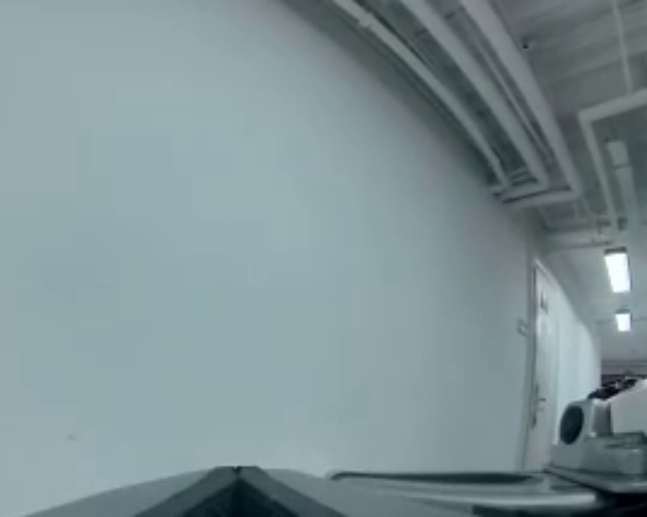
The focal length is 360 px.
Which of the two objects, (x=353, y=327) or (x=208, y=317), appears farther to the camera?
(x=353, y=327)

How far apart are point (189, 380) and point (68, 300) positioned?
1.012 ft

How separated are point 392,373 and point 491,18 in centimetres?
131.8

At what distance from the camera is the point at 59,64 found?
1.972 ft

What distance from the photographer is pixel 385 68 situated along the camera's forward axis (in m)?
1.593

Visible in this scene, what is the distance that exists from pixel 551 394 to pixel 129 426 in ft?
11.459

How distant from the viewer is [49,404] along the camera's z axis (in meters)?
0.503

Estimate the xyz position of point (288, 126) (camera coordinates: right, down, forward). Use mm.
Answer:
(-95, -396, 1070)

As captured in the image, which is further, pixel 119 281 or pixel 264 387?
pixel 264 387

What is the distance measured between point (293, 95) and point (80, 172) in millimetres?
716

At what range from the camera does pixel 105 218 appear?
639 mm

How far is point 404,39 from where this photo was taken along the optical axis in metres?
1.437

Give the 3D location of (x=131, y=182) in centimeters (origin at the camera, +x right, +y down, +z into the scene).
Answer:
(-39.8, -16.9, 69.3)

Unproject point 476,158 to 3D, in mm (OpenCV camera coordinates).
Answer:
(946, -609, 2230)

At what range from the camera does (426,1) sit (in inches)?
45.90

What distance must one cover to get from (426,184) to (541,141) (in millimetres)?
828

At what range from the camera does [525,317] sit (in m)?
2.547

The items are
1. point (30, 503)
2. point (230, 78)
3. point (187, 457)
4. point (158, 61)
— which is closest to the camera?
point (30, 503)

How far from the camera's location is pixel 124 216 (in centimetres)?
67.1

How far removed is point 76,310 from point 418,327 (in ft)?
3.952

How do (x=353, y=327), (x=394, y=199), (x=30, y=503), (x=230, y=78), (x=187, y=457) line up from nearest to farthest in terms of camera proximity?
(x=30, y=503) < (x=187, y=457) < (x=230, y=78) < (x=353, y=327) < (x=394, y=199)

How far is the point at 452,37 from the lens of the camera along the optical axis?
1.309 m

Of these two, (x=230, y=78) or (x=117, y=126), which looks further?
(x=230, y=78)
